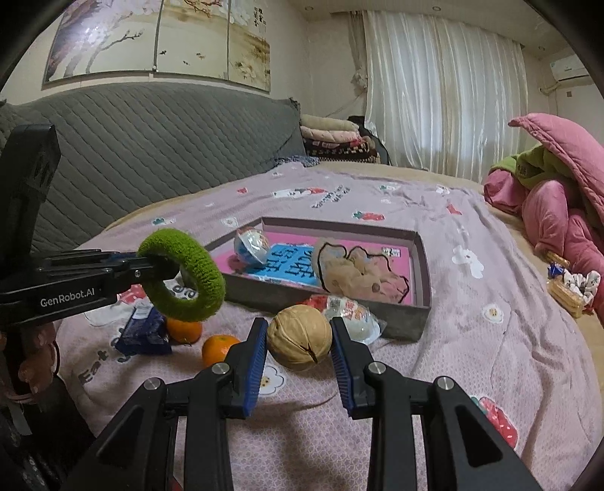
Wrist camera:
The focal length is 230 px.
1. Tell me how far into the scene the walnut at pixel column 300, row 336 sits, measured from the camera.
10.0 centimeters
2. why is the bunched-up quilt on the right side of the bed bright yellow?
It isn't yellow, the quilt on the right is mostly pink.
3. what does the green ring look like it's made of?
It looks like it's made of fuzzy yarn or a similar soft textile.
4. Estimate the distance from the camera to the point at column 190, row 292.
26.6 centimeters
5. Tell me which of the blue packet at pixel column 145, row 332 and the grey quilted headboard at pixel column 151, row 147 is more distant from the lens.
the grey quilted headboard
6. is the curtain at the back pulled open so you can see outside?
No, it's drawn closed.
